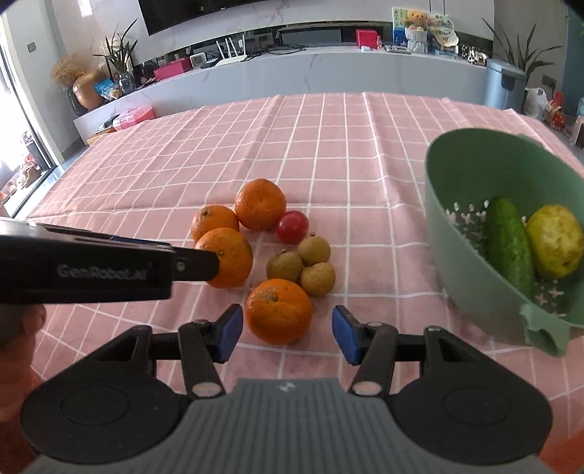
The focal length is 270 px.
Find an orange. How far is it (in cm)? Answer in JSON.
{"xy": [230, 255], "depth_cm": 19.7}
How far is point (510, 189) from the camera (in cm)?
20.2
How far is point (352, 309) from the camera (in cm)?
19.2
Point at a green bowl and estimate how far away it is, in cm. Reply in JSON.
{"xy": [456, 233], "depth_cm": 11.9}
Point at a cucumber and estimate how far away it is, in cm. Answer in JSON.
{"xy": [511, 244], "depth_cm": 15.5}
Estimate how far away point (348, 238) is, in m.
0.23
